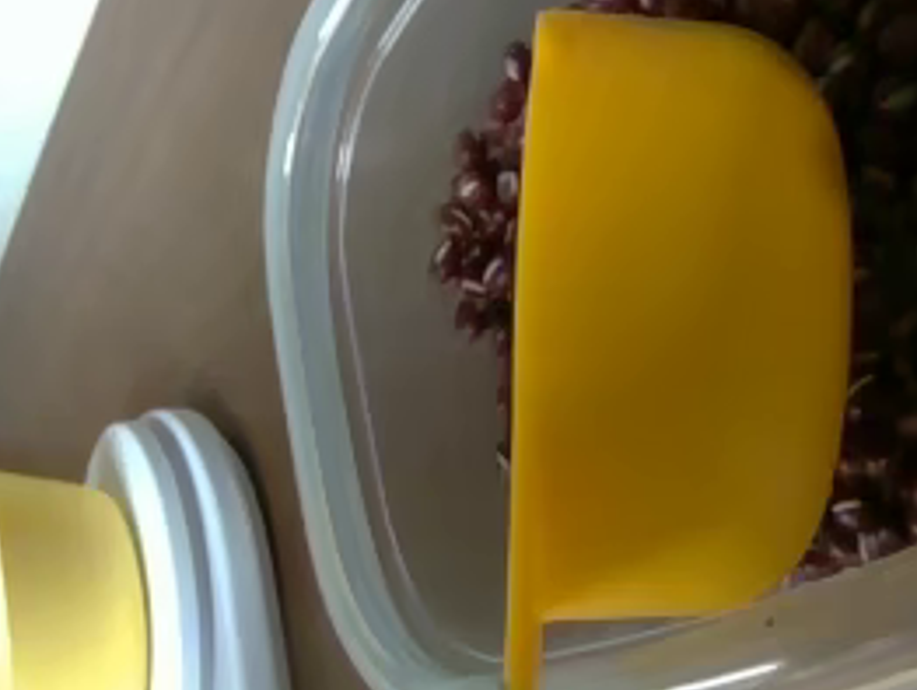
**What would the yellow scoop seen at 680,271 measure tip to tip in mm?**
Roughly 61mm

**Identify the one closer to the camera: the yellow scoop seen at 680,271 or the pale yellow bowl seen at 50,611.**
The yellow scoop

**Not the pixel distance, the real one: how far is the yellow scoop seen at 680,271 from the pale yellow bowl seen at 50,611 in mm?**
Roughly 321mm

